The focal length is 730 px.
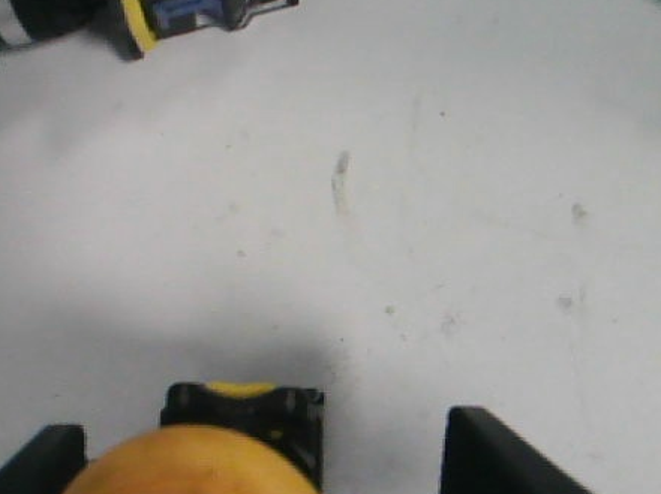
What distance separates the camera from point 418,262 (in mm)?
165

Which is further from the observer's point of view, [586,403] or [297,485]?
[586,403]

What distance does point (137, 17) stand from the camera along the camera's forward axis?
0.482 ft

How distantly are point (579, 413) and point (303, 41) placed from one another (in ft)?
0.335

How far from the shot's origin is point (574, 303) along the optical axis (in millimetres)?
164

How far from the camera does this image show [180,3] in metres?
0.152

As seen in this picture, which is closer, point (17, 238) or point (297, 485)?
point (297, 485)

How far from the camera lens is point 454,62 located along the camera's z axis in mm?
168

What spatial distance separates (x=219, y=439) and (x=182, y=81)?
101 millimetres

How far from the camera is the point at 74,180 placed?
0.167 meters

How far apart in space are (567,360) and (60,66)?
132mm

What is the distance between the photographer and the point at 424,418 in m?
0.163

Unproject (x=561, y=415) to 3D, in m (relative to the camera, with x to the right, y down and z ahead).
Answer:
(0.049, 0.036, 0.162)

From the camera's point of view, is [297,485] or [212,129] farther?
[212,129]

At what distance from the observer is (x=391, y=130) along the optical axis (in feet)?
0.549

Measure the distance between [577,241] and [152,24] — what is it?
4.09 inches

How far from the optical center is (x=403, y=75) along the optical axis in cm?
16.8

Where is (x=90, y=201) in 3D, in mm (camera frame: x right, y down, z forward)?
(-55, -11, 167)

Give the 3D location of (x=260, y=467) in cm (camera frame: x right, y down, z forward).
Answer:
(-0.9, 2.7, 9.0)

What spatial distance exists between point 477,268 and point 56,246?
0.096 metres

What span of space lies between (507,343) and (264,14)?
3.64 inches
